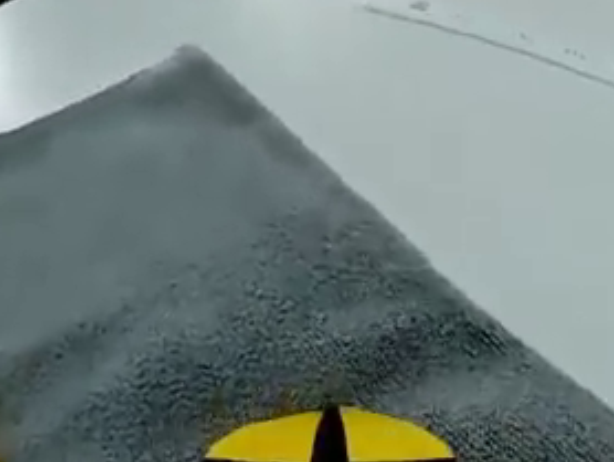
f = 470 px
Of the towel at (180, 264) and the long white power strip at (548, 47), the lower depth value goes to the towel.
The depth of the table at (577, 244) is seventeen centimetres.
Along the optical axis, the spot at pixel (601, 5) is offset behind the spot at pixel (546, 290) by twenty-one centimetres.
In the real scene, the towel at (180, 264) and the long white power strip at (548, 47) are separated by twenty-nine centimetres, point to point.
